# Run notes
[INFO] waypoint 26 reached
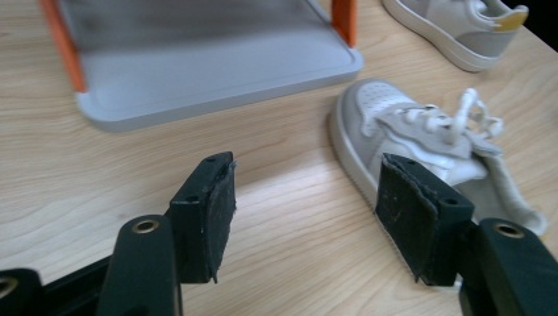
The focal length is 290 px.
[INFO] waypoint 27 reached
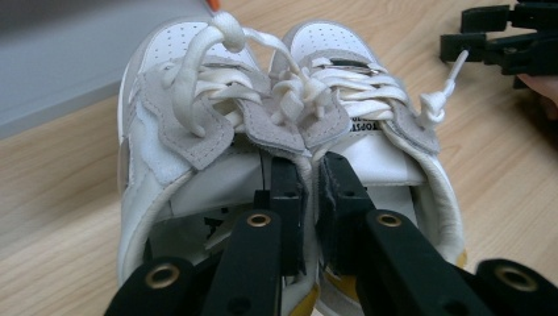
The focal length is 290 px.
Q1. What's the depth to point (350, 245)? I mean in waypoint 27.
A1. around 78 millimetres

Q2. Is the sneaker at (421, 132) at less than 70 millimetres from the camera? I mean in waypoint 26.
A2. no

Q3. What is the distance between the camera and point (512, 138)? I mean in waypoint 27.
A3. around 269 millimetres

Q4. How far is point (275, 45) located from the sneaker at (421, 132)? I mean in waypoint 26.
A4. around 157 millimetres

